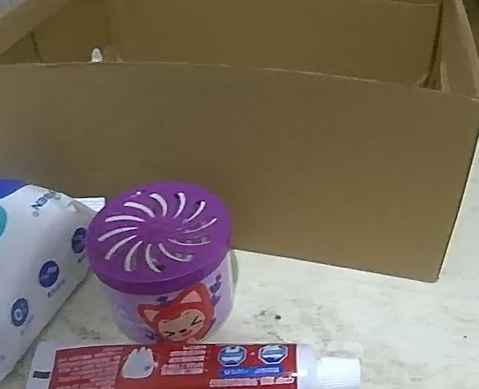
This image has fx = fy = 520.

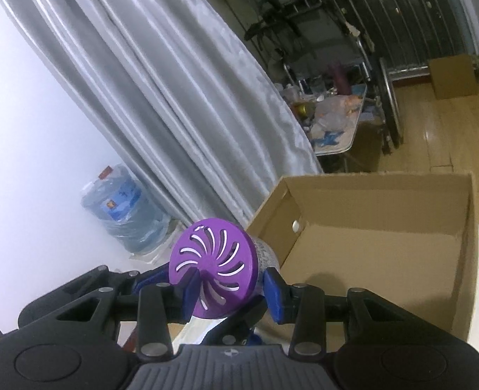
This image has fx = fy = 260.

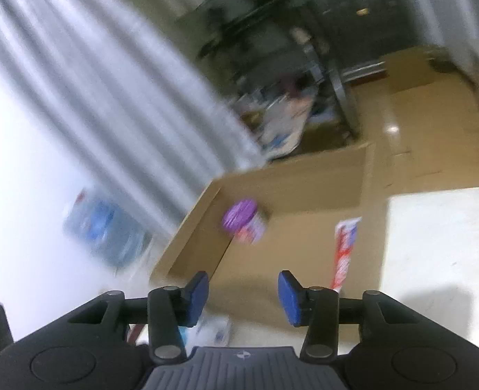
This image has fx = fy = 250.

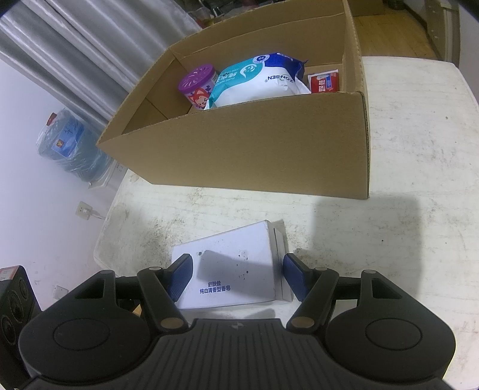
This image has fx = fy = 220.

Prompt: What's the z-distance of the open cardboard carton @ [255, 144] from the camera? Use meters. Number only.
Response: 0.150

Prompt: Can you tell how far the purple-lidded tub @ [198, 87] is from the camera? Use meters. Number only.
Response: 0.304

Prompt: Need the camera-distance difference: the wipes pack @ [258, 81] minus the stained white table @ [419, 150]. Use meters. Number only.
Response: 0.059

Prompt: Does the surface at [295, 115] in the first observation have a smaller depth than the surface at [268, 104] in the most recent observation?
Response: no

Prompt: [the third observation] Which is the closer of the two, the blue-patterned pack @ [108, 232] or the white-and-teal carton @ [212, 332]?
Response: white-and-teal carton

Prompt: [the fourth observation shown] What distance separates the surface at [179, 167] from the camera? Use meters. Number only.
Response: 0.232

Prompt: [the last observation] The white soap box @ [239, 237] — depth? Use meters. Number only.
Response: 0.141

